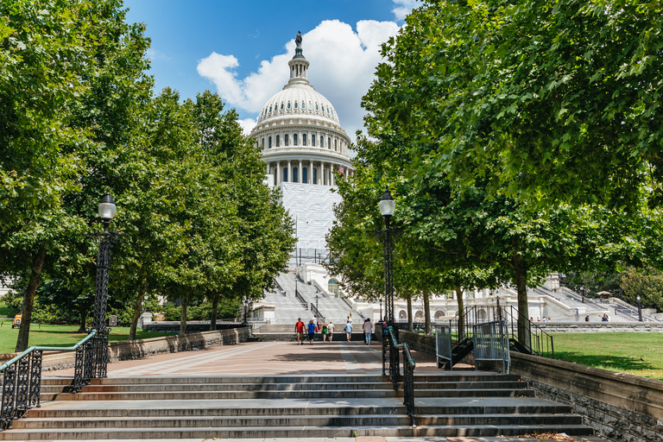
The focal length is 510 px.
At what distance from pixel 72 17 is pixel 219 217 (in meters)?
16.6

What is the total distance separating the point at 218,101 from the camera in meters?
34.1

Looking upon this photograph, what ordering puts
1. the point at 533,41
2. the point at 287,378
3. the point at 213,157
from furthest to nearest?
the point at 213,157 > the point at 287,378 > the point at 533,41

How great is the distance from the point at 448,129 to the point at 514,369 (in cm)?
689

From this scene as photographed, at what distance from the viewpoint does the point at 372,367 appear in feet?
52.9

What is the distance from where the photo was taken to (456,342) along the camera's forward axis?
20.0 meters

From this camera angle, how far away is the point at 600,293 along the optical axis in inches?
2457

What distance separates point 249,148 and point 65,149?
2157 cm

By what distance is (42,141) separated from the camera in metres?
11.1

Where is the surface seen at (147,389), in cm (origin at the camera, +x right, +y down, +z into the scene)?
(-427, 391, 1174)

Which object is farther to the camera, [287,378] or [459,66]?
[287,378]

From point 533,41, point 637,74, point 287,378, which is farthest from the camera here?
point 287,378

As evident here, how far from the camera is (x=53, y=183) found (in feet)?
42.1

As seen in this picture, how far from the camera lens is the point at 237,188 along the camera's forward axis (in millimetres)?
33562

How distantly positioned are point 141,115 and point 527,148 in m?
16.2

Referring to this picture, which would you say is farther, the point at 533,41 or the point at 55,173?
the point at 55,173

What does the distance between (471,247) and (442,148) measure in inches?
281

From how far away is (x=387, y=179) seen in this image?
19.2 metres

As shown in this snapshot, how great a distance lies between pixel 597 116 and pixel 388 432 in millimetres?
6268

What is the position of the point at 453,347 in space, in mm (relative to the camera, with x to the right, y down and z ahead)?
(4201, 4350, 17438)

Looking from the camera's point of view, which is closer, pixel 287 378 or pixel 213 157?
pixel 287 378

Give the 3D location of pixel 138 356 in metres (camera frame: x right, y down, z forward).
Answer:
(-8.11, 5.71, 21.30)

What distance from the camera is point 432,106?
10.7 metres
